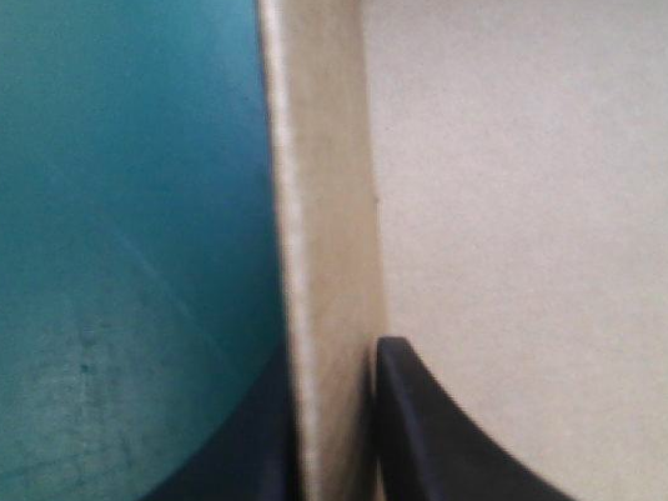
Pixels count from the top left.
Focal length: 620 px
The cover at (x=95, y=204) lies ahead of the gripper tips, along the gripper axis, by 8.3 cm.
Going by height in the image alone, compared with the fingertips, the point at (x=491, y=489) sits lower.
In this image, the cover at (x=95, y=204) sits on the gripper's left.
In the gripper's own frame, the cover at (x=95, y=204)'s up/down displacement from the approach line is 0.9 cm up.
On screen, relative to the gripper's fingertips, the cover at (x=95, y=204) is higher.
